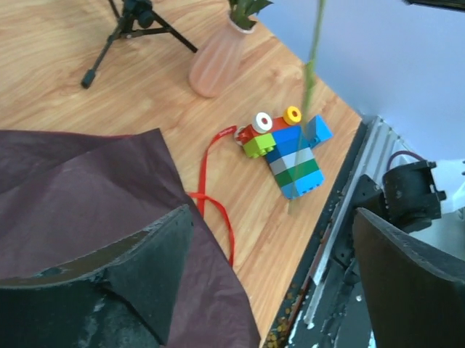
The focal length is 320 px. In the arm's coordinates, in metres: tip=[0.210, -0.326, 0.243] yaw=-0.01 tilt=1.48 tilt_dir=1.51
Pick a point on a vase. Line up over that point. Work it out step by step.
Vase: pixel (214, 65)
Going straight down, the gripper lands at: (160, 300)
Error right in the image ~ -0.003 m
Error up in the image ~ 0.285 m
Image right, in the arm's axes = (cos(yaw), sin(yaw)) = (cos(-0.01), sin(-0.01)) = (1.000, -0.010)
Image up, in the arm's axes = (-sin(yaw), cos(yaw)) = (0.010, 1.000)
Move = error right * image right + error up * image up = -0.003 * (1.000, -0.010) + 0.285 * (0.010, 1.000) = (0.000, 0.285) m
Goal = tip + move = (0.210, -0.326) + (0.000, 0.285) = (0.210, -0.041) m
Distance to move = sqrt(0.000**2 + 0.285**2) = 0.285 m
Lined up before the move (within 0.02 m)? 0.285 >= 0.02, so no
